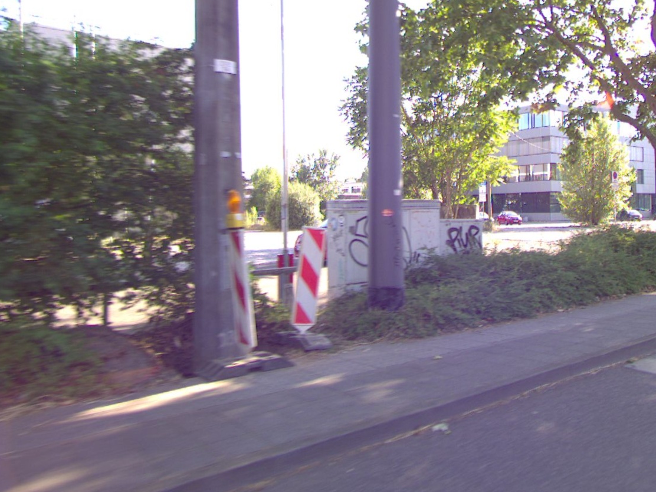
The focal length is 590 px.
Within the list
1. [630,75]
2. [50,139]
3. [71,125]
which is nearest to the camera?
[71,125]

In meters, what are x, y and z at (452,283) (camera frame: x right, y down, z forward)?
(1.77, 0.51, 8.23)

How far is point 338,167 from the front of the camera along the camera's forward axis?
74.1 metres

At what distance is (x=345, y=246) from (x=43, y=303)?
413 centimetres

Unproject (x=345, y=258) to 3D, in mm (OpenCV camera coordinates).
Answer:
(280, 173, 8737)

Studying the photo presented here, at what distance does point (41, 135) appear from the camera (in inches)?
201

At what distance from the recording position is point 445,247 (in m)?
9.80

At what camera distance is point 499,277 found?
845cm

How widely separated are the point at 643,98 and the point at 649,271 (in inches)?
181

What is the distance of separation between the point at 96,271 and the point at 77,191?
80 centimetres

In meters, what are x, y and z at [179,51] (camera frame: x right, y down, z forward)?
(-1.46, -1.86, 5.88)

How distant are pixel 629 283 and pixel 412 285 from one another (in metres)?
3.83

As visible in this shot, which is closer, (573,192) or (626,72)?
(626,72)

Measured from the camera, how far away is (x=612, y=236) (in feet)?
33.0

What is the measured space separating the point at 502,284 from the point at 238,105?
15.5 feet

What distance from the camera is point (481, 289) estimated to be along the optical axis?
7.87 meters

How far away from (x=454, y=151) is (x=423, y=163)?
4.92 ft

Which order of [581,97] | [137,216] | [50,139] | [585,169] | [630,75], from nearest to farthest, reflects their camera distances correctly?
[50,139]
[137,216]
[630,75]
[581,97]
[585,169]

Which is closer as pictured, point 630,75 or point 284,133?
point 284,133

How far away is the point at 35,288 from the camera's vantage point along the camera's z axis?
5.68 metres

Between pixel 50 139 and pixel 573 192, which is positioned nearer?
pixel 50 139

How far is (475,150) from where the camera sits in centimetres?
2677

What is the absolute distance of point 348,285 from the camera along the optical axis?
8759 mm
